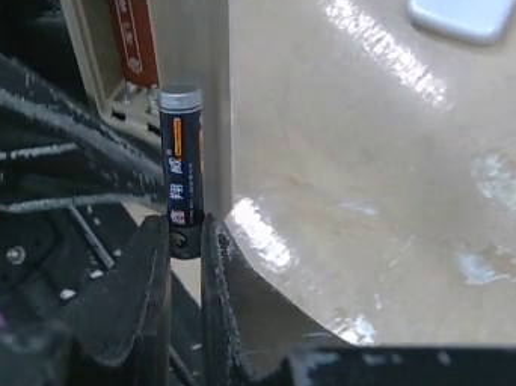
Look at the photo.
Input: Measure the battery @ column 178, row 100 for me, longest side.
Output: Around 4 centimeters.
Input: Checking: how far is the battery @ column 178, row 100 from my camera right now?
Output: Around 13 centimeters.
